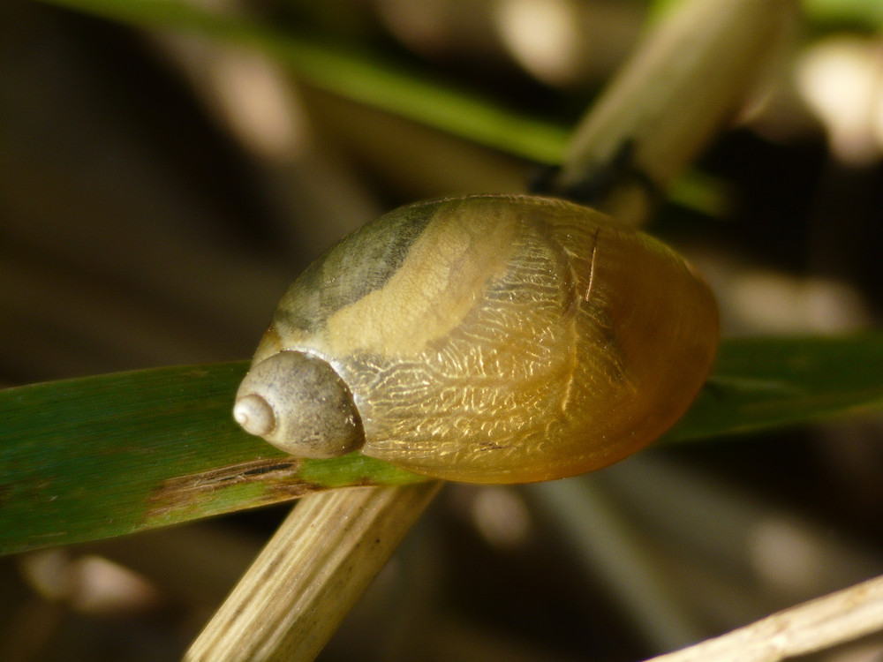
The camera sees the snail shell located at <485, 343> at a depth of 3 cm.
